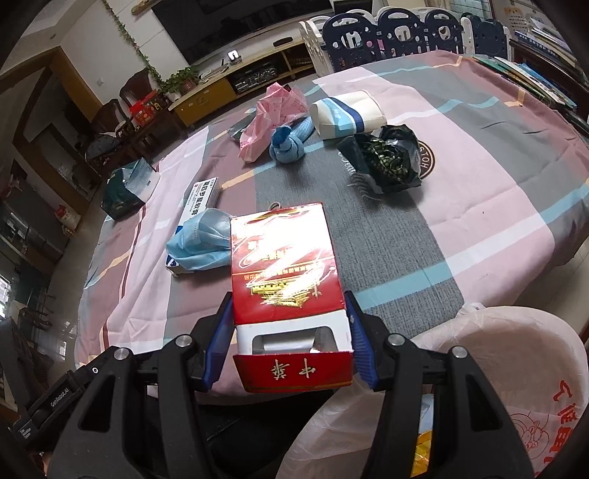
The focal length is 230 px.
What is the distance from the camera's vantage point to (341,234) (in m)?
0.192

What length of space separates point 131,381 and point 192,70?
2627mm

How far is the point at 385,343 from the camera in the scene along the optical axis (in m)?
0.071

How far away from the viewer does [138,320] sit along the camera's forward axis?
216mm

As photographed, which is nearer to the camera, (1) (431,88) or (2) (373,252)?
(2) (373,252)

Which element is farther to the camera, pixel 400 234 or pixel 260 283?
pixel 400 234

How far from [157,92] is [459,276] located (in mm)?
2726

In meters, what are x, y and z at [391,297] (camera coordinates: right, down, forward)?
(0.072, 0.042, 0.149)

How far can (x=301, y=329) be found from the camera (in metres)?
0.098

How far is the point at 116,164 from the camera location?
1985mm

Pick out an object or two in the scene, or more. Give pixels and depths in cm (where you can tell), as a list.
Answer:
- red cigarette pack [285, 269]: 11.1 cm
- pink wrapper [274, 114]: 26.7 cm
- white plastic bag [496, 369]
- TV cabinet [236, 83]: 177.2 cm
- blue face mask [201, 240]: 19.8 cm
- blue knotted cloth [289, 146]: 24.3 cm

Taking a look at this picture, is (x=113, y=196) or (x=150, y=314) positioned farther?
(x=113, y=196)

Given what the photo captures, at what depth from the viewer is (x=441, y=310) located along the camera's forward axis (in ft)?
0.421

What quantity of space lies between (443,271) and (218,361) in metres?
0.159

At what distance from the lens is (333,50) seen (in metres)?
1.014

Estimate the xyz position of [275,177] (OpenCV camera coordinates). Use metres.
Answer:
(-0.020, -0.076, 0.272)

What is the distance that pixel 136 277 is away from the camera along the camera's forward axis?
27.8 centimetres

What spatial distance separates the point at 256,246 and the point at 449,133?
0.268m
